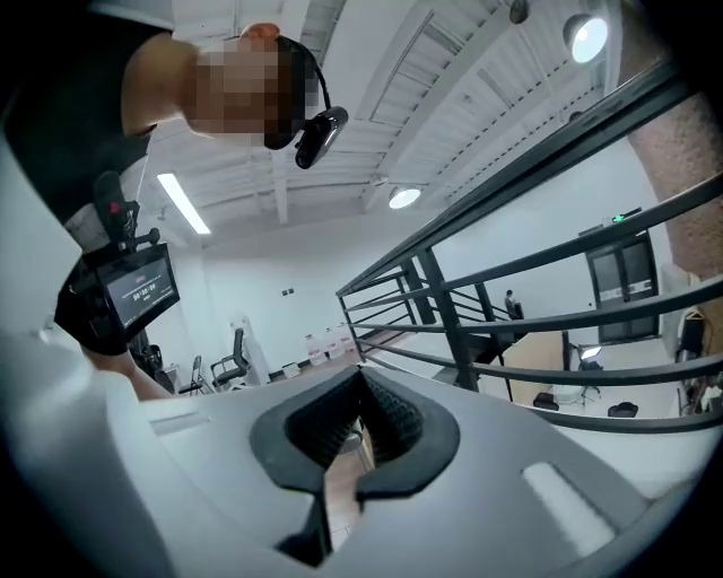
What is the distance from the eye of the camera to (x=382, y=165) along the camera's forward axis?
270.7 cm

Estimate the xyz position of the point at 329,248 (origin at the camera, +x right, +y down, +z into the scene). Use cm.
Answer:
(-63.3, -67.9, 332.6)

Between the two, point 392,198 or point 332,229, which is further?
point 332,229

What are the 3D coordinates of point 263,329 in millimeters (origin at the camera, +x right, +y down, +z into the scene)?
(-1670, 788, 2661)

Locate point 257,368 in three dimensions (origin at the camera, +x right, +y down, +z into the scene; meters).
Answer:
(-1.619, 1.330, 2.268)

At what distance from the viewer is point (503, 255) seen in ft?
13.589

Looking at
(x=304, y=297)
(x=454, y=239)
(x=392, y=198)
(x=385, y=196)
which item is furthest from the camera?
(x=454, y=239)

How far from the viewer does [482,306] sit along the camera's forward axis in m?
2.895

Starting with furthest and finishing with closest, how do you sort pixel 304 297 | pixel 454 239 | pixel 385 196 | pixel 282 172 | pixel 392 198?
pixel 454 239 > pixel 385 196 > pixel 304 297 > pixel 392 198 > pixel 282 172

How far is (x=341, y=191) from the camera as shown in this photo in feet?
10.571

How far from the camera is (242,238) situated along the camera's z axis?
2749mm

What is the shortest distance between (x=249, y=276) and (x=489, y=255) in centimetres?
620.3

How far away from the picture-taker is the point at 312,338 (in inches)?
112.83

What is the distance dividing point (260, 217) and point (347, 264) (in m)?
1.954

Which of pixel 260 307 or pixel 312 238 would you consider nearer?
pixel 260 307

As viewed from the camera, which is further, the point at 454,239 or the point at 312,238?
the point at 454,239

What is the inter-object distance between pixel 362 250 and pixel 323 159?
186.3 centimetres

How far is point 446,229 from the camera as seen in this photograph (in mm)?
508

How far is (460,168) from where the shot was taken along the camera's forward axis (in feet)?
10.249

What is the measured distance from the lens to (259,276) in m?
2.785

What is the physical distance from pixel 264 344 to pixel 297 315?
0.765 meters

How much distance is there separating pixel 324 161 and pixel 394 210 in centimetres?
224.9

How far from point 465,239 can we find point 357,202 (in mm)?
3761
